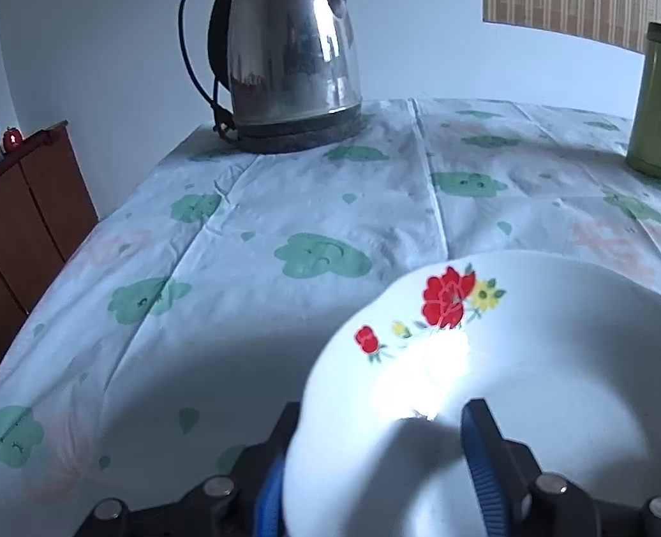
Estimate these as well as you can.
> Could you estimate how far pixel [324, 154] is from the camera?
15.5 in or so.
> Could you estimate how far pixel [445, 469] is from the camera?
4.5 in or so.
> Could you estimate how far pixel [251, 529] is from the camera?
2.5 in or so.
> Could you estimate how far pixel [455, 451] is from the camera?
4.7 in or so.
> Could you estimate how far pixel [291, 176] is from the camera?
14.1 in or so.
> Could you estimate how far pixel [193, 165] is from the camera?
17.0 in or so.
